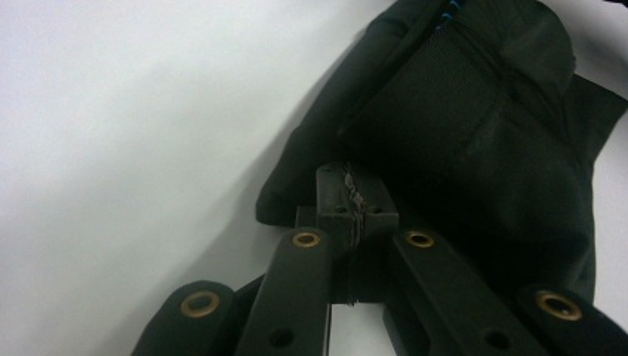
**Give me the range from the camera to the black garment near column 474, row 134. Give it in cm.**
10.0 centimetres

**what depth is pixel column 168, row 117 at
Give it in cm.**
12.8 centimetres

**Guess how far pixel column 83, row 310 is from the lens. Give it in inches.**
3.8 inches

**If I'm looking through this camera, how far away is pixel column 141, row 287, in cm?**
10.4 centimetres

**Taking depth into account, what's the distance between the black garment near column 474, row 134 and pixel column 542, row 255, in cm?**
4.4 centimetres

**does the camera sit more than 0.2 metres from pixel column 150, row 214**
nope

